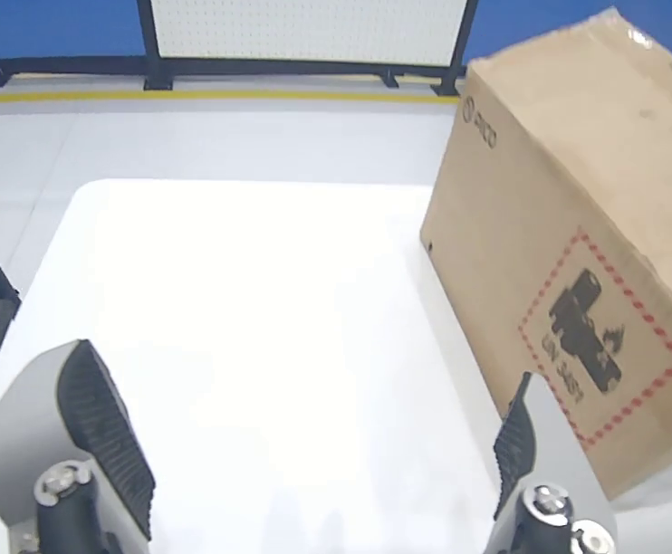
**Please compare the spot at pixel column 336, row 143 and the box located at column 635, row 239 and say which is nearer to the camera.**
the box located at column 635, row 239

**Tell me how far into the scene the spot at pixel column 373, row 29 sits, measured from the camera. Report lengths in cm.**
226.4 cm

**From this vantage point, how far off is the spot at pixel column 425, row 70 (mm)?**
2427 mm

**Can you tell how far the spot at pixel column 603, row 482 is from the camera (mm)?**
225 mm

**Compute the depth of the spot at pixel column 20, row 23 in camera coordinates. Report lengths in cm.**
187.3 cm

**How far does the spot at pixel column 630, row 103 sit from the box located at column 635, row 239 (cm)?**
11.7 cm

